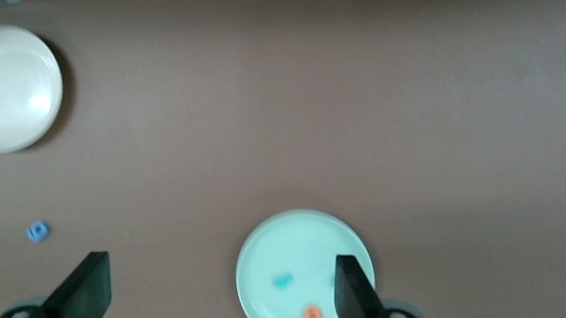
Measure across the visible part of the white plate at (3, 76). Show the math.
Actual size ≈ 20.3 cm
Opposite edges: (2, 26), (2, 152)
Apparent size = 152 − 26 = 126 px
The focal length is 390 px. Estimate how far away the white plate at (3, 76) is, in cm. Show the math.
Distance = focal length × actual size / apparent size = 390 × 20.3 / 126 = 62.8 cm
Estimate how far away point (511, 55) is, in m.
0.562
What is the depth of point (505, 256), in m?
0.548
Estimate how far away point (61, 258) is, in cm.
61.0
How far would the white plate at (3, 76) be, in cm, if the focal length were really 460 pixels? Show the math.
Distance = focal length × actual size / apparent size = 460 × 20.3 / 126 = 74.1 cm
